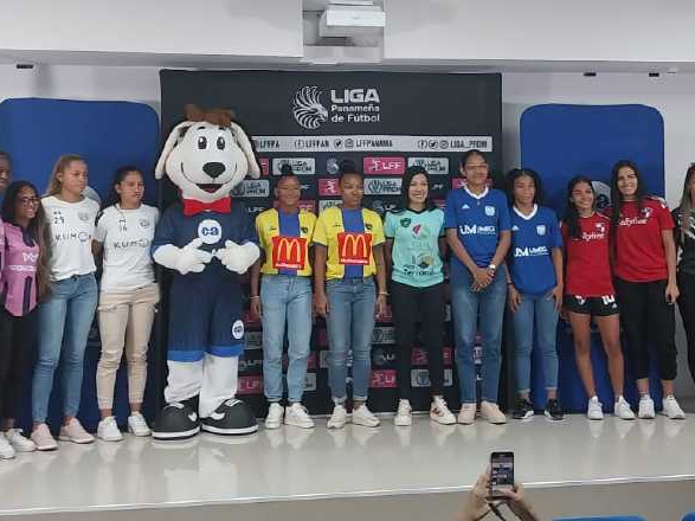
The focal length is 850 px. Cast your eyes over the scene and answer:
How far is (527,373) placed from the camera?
474 centimetres

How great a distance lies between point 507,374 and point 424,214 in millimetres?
1125

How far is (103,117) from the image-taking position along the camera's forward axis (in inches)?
186

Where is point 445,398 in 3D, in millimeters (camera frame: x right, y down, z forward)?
(576, 808, 4981)

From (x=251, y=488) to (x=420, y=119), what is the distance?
2489 millimetres

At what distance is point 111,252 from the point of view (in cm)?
435

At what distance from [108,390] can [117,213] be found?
906mm

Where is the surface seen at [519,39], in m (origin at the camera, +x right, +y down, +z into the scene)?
(1.01, -1.30, 4.99)

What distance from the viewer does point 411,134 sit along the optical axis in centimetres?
500

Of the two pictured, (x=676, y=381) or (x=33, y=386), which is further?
(x=676, y=381)

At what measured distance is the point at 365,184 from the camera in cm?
498

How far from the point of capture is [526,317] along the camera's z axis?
4675mm

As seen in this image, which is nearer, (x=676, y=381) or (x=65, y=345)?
(x=65, y=345)

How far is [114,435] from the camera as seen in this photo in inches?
170

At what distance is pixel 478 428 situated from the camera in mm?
4487

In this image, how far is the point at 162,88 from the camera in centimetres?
483

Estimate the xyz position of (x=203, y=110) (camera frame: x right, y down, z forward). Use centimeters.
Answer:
(-77, -80, 453)

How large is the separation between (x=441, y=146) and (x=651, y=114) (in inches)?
51.7

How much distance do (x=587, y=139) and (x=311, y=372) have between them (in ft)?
7.05

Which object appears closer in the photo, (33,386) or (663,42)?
(33,386)

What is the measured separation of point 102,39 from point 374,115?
1.57m
